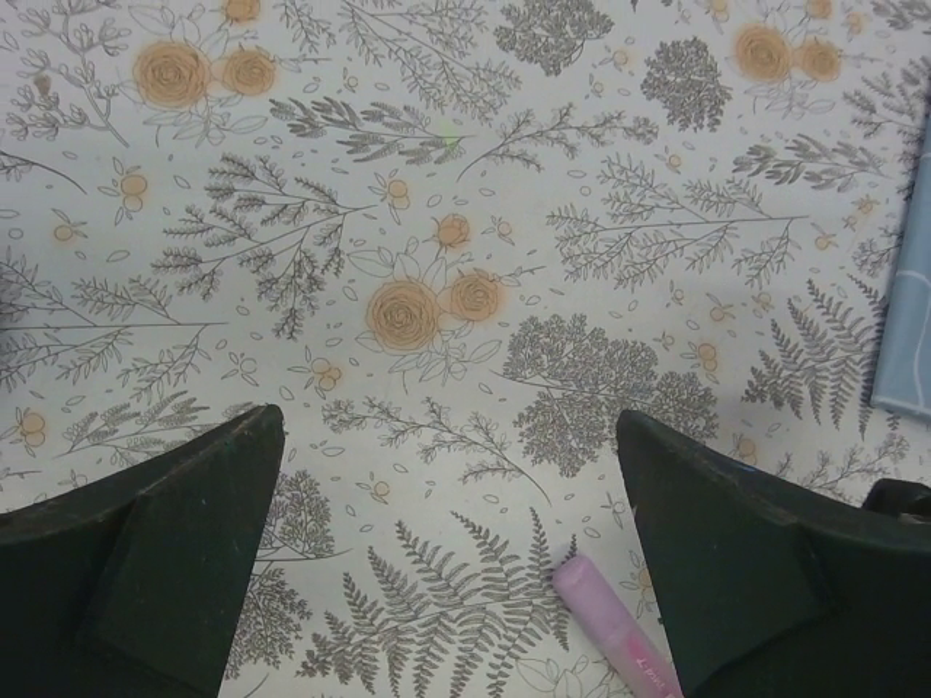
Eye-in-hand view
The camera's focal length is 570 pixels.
Prompt: Let's figure out how wide the small lilac cap is.
Response: 23 millimetres

Prompt: From the image, estimate how long the small lilac cap really is.
Response: 45 millimetres

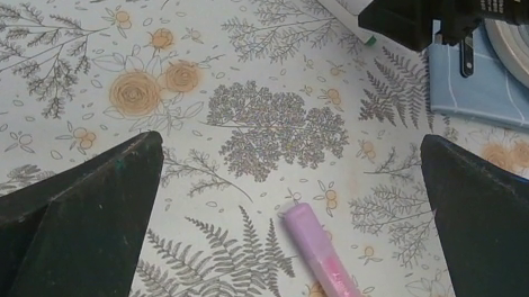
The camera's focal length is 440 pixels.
Prompt: Let's figure out how wide the lilac-pink cap is.
Response: 24 millimetres

Prompt: From the image, estimate how long the lilac-pink cap really is.
Response: 44 millimetres

